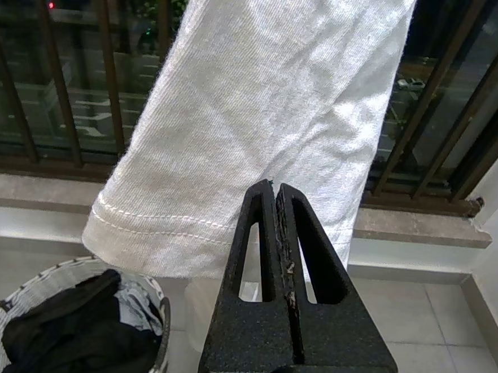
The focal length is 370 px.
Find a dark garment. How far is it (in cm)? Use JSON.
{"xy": [80, 354], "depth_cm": 69.4}
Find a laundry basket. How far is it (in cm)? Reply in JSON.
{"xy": [60, 278], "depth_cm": 82.3}
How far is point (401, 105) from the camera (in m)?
0.947
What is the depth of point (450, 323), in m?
1.196
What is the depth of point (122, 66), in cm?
86.1
